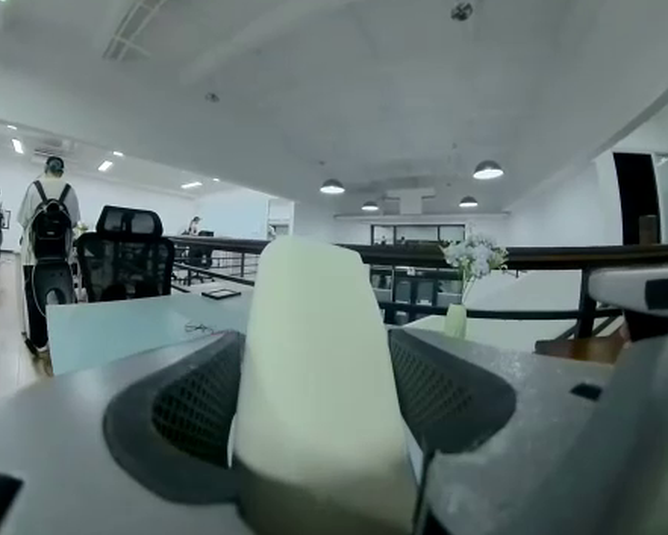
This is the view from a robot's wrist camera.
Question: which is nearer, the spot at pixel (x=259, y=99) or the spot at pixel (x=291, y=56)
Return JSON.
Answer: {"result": "spot at pixel (x=291, y=56)"}

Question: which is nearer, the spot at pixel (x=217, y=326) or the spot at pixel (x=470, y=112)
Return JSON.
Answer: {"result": "spot at pixel (x=217, y=326)"}

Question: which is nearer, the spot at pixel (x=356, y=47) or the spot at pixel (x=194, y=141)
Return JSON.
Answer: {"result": "spot at pixel (x=356, y=47)"}

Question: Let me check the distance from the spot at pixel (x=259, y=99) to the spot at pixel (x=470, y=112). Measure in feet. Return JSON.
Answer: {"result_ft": 12.5}

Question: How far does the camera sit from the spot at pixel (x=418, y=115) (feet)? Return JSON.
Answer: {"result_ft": 11.5}

